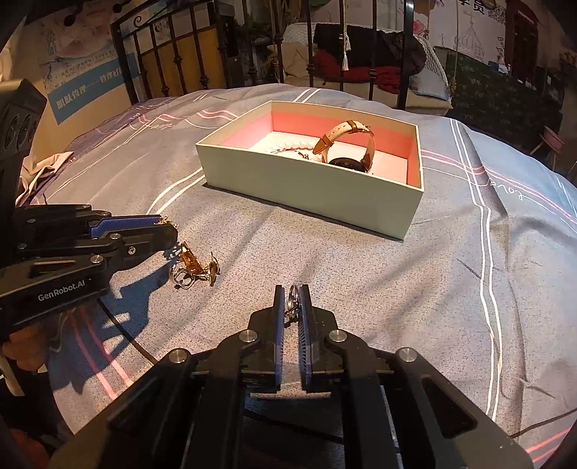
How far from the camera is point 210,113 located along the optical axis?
1.169 feet

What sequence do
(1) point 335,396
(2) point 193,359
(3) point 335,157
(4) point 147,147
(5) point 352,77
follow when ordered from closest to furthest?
(2) point 193,359 → (1) point 335,396 → (3) point 335,157 → (4) point 147,147 → (5) point 352,77

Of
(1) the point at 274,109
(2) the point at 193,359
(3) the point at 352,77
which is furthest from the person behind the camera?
(3) the point at 352,77

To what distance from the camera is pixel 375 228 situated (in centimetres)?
16.8

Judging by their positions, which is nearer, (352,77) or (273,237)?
(273,237)

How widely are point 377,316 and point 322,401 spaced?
58 mm

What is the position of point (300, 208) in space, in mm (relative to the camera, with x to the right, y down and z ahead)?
(10, -22, 189)

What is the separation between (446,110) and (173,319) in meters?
1.556

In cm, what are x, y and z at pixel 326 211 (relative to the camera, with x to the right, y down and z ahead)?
(3.0, -1.8, 17.9)

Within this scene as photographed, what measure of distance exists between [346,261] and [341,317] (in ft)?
0.135

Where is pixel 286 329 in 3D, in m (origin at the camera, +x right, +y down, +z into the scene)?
(-0.001, 0.052, 0.117)

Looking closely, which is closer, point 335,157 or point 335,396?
point 335,396

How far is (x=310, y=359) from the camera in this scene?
0.068m

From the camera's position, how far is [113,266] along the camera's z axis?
89 mm

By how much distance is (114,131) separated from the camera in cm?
45.5

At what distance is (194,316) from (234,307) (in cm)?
2.7

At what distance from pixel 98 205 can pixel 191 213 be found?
0.523 ft

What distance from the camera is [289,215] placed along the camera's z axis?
0.608ft

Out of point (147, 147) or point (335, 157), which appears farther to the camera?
point (147, 147)

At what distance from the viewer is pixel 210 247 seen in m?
0.165

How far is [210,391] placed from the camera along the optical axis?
4.9 cm

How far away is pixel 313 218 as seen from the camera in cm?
18.3

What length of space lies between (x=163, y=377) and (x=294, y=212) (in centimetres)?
15.6
